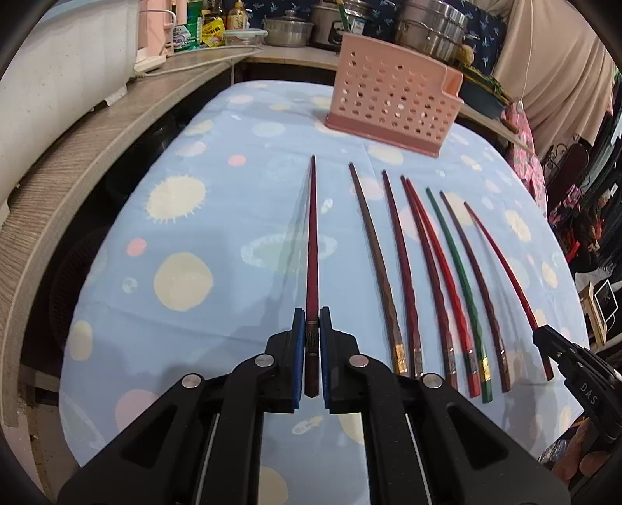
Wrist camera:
From where this photo was taken, how far away is the surface at (126, 159)?
Answer:
364 mm.
From where this photo was taken, how far away is the surface at (440, 365)?
Answer:
145 mm.
From where this photo was taken, how far away is the dark red chopstick near (312, 241)?
Answer:
185 mm.
From where this photo was taken, how far away is the surface at (489, 207)?
Answer:
269 mm.
From where this photo was taken, how far away is the surface at (212, 238)?
Answer:
179 mm.
From where this photo was taken, how far away is the surface at (117, 306)?
Answer:
132 mm.
